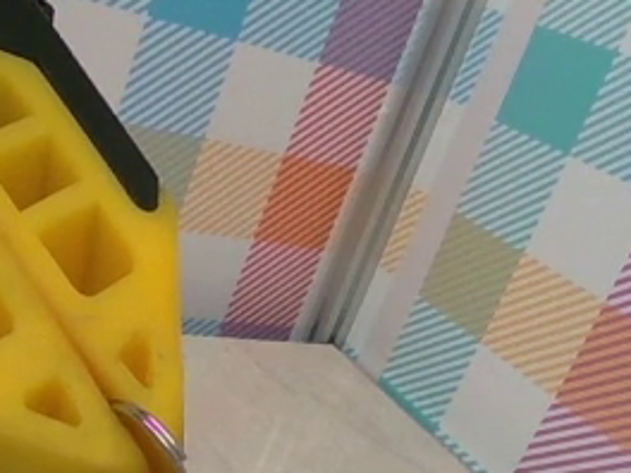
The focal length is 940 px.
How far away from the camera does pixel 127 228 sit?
116 mm

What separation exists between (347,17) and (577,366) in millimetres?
352

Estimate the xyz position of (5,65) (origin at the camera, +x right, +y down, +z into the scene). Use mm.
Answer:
(-40, -22, 118)

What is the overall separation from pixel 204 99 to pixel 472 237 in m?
0.268

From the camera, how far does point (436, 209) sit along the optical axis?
89.8 cm

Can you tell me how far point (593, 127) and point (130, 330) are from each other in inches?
28.32

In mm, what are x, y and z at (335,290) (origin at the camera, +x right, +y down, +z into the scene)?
(18, 54, 956)

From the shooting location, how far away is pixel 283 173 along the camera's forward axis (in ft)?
2.876

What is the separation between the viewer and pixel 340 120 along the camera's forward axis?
88.9cm

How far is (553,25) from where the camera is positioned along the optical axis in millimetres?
823

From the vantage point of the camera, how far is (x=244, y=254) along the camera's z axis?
2.929 feet

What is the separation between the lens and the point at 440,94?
0.902 m

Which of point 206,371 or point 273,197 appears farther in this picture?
point 273,197

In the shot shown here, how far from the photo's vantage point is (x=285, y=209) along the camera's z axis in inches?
35.33

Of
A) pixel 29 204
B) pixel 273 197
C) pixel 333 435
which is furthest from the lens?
pixel 273 197

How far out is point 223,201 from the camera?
2.803 feet

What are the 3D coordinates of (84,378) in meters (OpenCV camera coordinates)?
(-0.026, 0.016, 0.103)

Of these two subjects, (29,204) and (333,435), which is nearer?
(29,204)

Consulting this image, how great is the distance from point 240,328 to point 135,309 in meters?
0.828

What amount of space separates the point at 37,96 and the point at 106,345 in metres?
0.035

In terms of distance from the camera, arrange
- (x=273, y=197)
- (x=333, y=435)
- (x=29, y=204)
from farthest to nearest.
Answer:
(x=273, y=197), (x=333, y=435), (x=29, y=204)

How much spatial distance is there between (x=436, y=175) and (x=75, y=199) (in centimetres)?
80.4

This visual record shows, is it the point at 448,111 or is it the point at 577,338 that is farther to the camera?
the point at 448,111
